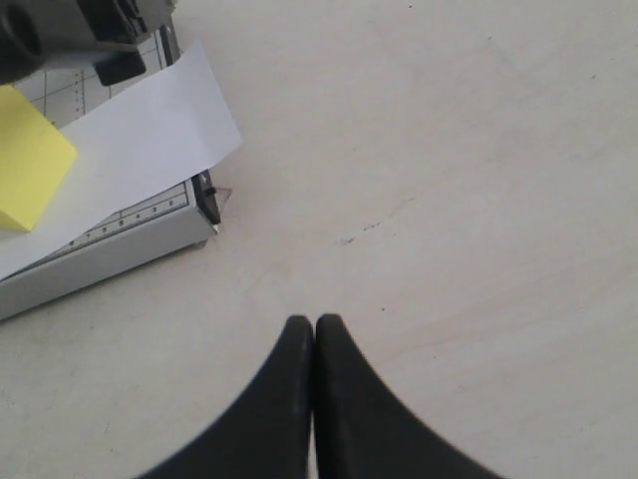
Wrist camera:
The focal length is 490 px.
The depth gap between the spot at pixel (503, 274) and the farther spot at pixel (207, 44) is 16 cm.
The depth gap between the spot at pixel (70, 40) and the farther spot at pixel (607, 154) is 12 cm.
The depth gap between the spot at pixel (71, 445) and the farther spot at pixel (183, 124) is 5 cm.
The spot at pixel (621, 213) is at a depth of 25 cm.
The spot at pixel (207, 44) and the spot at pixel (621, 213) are 32 cm apart.
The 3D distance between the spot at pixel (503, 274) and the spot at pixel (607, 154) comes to 9 cm.
